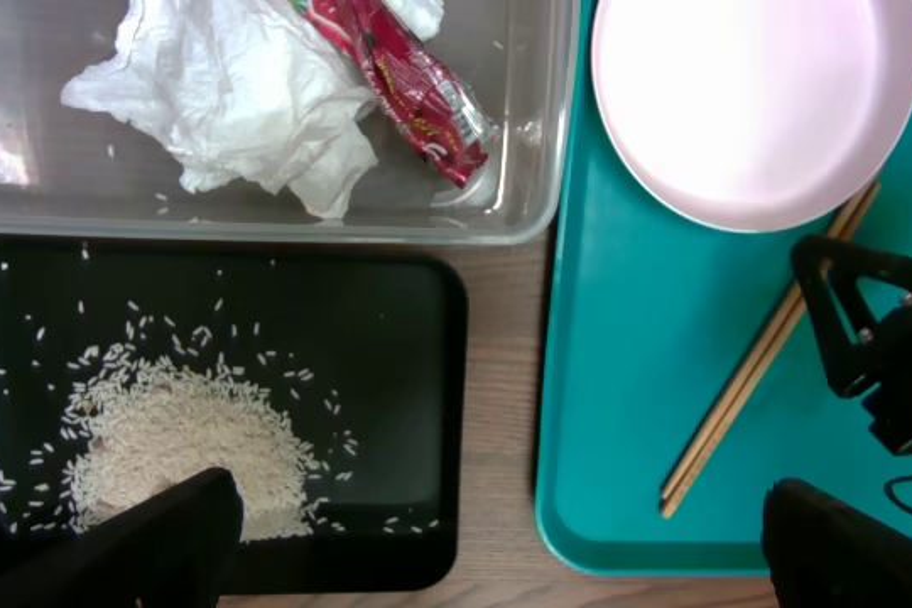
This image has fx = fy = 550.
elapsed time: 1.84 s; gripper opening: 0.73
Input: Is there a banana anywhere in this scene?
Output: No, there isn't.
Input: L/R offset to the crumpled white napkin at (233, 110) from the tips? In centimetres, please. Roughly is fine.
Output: 12 cm to the left.
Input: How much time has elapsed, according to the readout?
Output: 1.84 s
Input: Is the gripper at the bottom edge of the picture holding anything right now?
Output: No, its dark fingers are apart with nothing held between them.
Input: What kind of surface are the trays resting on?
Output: A wood-grain tabletop
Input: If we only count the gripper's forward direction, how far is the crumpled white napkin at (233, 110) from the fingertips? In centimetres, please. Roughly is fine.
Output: 18 cm.
